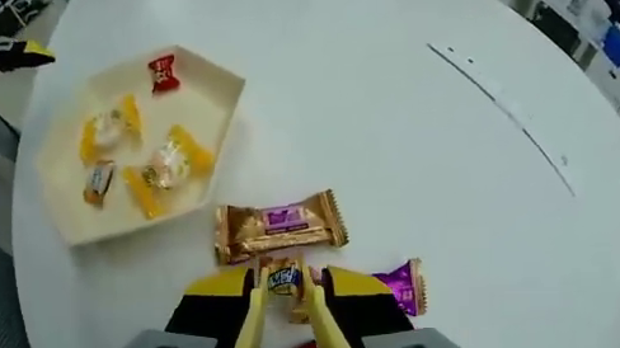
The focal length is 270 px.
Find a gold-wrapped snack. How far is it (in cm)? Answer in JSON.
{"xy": [249, 233], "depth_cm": 15.9}
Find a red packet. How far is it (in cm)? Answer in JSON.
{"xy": [164, 80], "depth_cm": 25.1}
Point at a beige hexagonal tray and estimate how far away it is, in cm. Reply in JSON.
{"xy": [201, 106], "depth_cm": 24.2}
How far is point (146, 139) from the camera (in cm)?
21.9
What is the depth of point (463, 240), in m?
0.172
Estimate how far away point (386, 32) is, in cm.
34.4
